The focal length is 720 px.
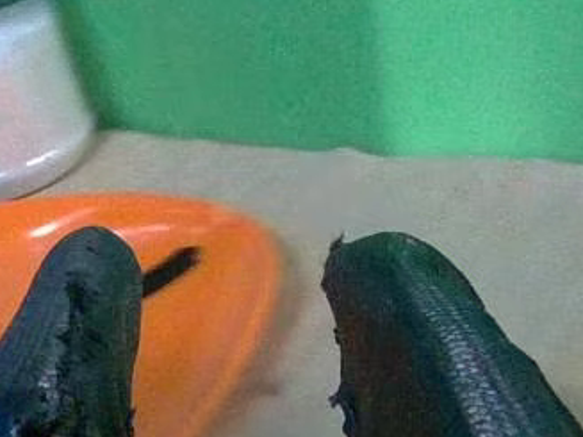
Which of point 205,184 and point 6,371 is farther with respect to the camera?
point 205,184

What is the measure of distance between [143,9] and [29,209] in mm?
127

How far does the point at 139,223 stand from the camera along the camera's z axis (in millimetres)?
336

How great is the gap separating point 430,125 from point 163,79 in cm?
15.8

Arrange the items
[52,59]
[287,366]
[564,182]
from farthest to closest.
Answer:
1. [52,59]
2. [564,182]
3. [287,366]

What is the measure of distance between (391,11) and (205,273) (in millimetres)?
139

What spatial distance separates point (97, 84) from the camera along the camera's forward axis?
44.0cm

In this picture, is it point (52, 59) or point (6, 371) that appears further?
point (52, 59)

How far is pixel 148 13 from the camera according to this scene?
388 mm

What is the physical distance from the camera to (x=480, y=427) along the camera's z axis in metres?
0.066

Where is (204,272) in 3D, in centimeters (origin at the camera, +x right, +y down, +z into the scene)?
(-3.7, 2.2, 30.0)

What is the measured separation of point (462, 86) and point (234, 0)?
118 mm

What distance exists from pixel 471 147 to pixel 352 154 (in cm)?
6.0

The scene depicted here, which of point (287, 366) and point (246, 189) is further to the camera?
point (246, 189)

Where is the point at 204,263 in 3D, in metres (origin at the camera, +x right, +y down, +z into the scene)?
(-0.038, 0.019, 0.305)

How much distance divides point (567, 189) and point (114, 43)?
0.834 ft

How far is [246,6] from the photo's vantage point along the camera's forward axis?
354 millimetres

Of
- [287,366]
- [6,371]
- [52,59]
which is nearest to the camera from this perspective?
[6,371]

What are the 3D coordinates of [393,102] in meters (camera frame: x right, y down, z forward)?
(0.046, -0.054, 0.342)

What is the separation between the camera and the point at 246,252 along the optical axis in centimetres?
30.0

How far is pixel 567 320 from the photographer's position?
0.852 ft

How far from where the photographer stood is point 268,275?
11.09 inches

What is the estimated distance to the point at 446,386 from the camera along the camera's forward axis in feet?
0.230
